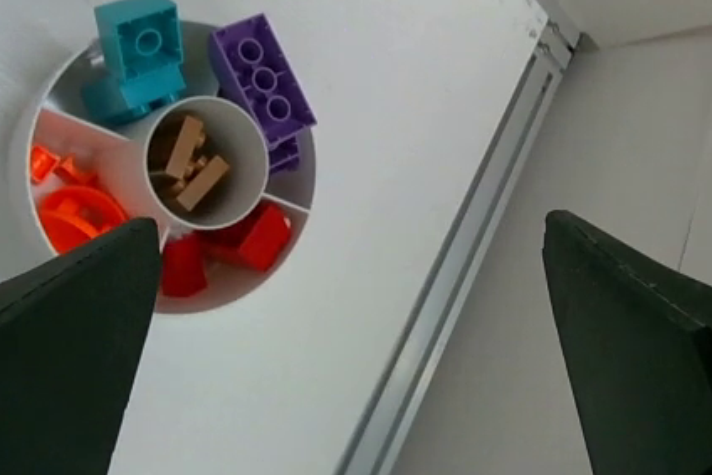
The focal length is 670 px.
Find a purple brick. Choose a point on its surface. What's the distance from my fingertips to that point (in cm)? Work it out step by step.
Where the fingertips would meet: at (351, 230), depth ≈ 14.9 cm
Purple brick: at (249, 64), depth ≈ 33.5 cm
Forward = object depth − fingertip depth = 33.5 − 14.9 = 18.6 cm
Right of the fingertips ≈ -5.8 cm
Down from the fingertips ≈ -5.9 cm
Straight-line distance = √(forward² + right² + down²) = √(18.6² + (-5.8)² + (-5.9)²) = 20.4 cm
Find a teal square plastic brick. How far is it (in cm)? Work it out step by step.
Position in the image: (138, 26)
Edges: (100, 46), (178, 25)
Size in the image = √((178 − 100)² + (46 − 25)²) = 81 px
True size ≈ 3.6 cm
Depth = focal length × true size ÷ size in the image = 670 × 3.6 ÷ 81 = 29.8 cm
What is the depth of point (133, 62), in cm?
30.6
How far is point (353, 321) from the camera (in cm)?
49.1
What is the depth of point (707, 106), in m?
0.57
